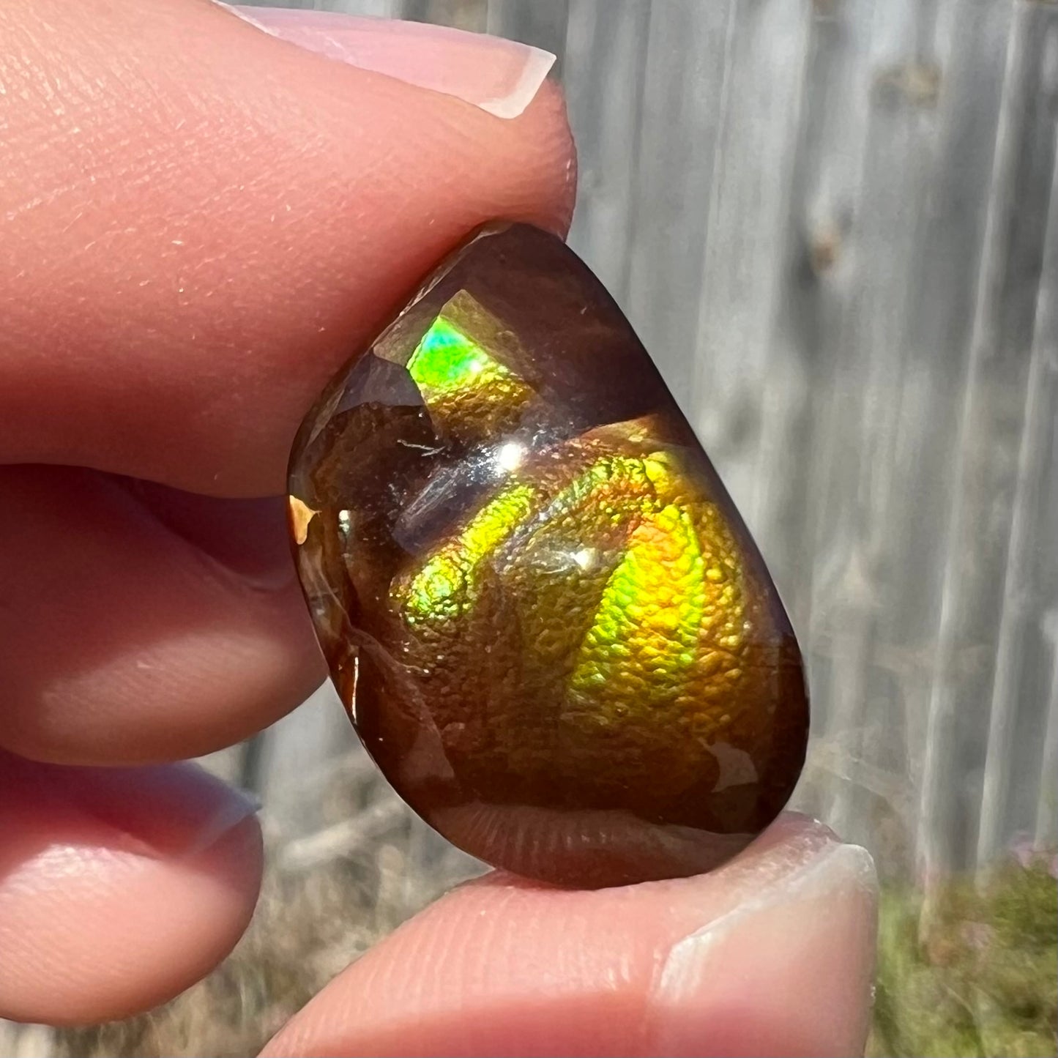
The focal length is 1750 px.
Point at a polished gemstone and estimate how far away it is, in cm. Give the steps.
Pixel: (544, 584)
Opposite edges: (422, 288), (671, 875)
Span in the image = sqrt((671 - 422)**2 + (875 - 288)**2) = 638 px
Real span ~ 2.2 cm
Depth = focal length * real span / span in the image = 1750 * 2.2 / 638 = 6.0 cm
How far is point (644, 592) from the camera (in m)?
0.060
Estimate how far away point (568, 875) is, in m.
0.063
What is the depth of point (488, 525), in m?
0.060
